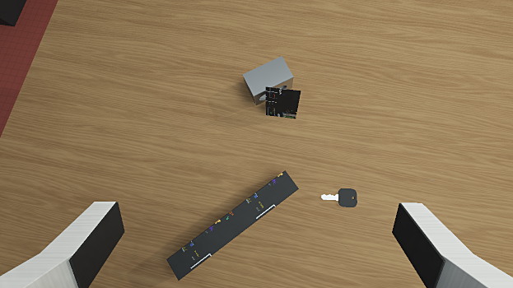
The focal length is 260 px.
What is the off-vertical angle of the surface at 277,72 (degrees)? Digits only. 90
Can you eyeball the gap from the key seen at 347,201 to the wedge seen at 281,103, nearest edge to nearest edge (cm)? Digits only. 13
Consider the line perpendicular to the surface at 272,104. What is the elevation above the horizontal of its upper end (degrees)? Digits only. 16
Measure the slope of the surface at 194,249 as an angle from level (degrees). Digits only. 0
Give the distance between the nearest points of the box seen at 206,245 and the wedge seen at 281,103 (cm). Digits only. 9
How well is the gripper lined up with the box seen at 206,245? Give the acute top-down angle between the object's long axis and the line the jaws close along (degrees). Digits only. 36
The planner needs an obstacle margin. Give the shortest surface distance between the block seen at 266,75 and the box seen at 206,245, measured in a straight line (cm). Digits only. 12
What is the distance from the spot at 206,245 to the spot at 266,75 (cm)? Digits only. 25
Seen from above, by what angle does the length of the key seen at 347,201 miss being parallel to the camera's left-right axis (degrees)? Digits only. 3
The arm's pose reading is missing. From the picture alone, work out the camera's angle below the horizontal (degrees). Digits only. 79
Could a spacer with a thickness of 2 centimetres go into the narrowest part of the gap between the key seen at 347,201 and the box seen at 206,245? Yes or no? yes
